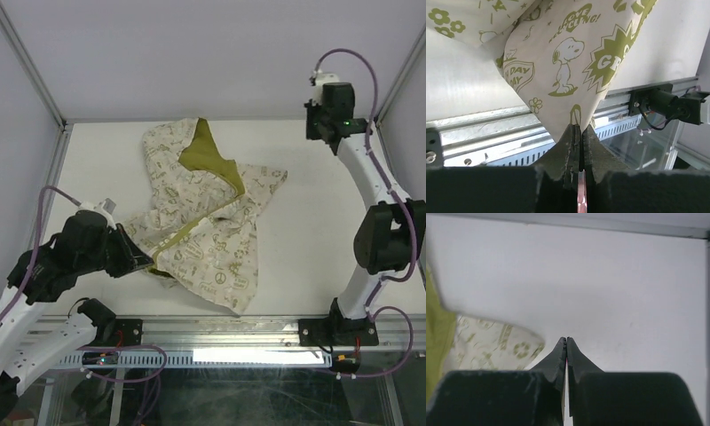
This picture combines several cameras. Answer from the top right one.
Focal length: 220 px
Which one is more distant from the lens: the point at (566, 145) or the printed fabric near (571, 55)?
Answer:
the printed fabric near (571, 55)
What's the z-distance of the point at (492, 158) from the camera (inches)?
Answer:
approximately 14.2 in
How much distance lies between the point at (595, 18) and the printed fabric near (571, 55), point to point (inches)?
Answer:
approximately 1.2 in
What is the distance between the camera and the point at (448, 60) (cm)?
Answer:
approximately 26.7 cm
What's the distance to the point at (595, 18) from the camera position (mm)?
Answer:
approximately 152 mm
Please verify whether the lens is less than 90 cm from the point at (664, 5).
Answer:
yep
